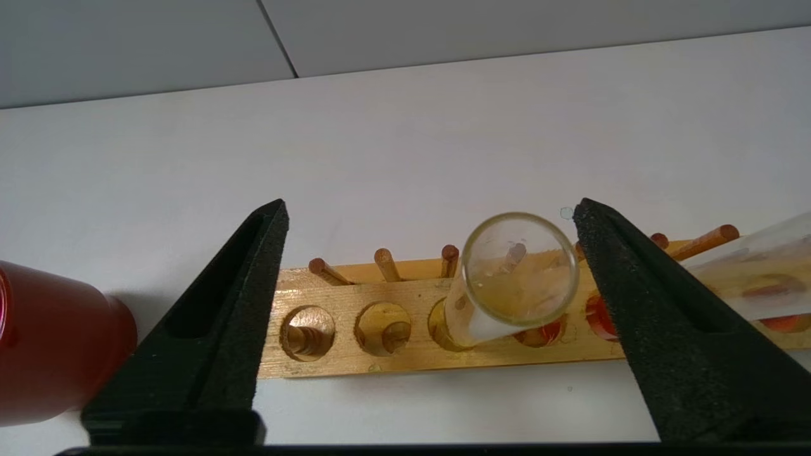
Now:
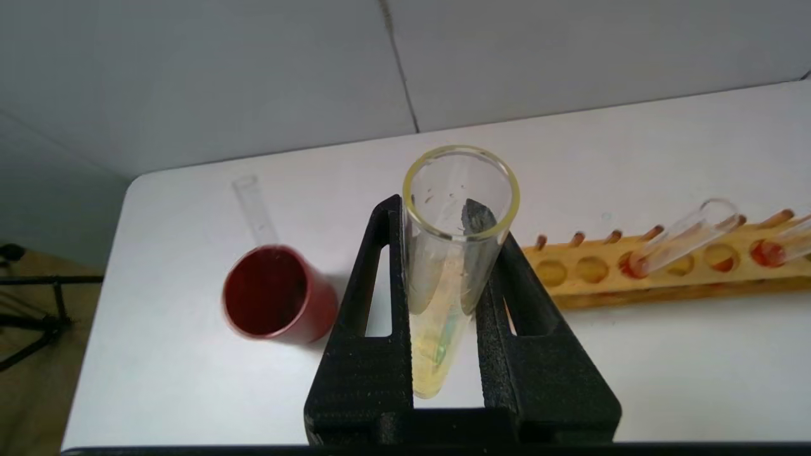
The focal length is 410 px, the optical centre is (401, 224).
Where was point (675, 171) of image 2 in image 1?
[670, 147]
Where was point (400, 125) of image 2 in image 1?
[266, 62]
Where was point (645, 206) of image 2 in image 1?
[627, 198]
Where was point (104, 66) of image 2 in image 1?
out of view
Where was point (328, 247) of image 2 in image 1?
[140, 247]
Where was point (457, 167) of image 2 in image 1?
moved
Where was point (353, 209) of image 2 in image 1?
[187, 189]
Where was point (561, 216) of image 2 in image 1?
[499, 209]
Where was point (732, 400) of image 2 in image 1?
out of view
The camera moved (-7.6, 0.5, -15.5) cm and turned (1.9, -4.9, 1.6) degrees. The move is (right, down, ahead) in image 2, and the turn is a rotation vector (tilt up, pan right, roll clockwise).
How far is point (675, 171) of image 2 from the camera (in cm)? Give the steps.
In image 1: (670, 147)
Lens distortion: small
With the camera's turn undone = (670, 147) rotated by (-1.9, 4.9, -1.6) degrees = (719, 148)
Parallax in x = 719 - 675 = 44 px
Pixels from centre = 719 - 401 = 318 px
Depth = (focal length × move right - pixels from centre × move ahead) / parallax = (410 × (-7.6) - 318 × (-15.5)) / 44 = (-3116 - (-4929)) / 44 = 1813 / 44 = 41.2 cm
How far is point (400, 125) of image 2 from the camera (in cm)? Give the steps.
In image 1: (266, 62)
Lens distortion: small
With the camera's turn undone = (266, 62) rotated by (-1.9, 4.9, -1.6) degrees = (301, 84)
Parallax in x = 301 - 400 = -99 px
Pixels from centre = 301 - 401 = -100 px
Depth = (focal length × move right - pixels from centre × move ahead) / parallax = (410 × (-7.6) - (-100) × (-15.5)) / (-99) = (-3116 - 1550) / (-99) = -4666 / (-99) = 47.1 cm
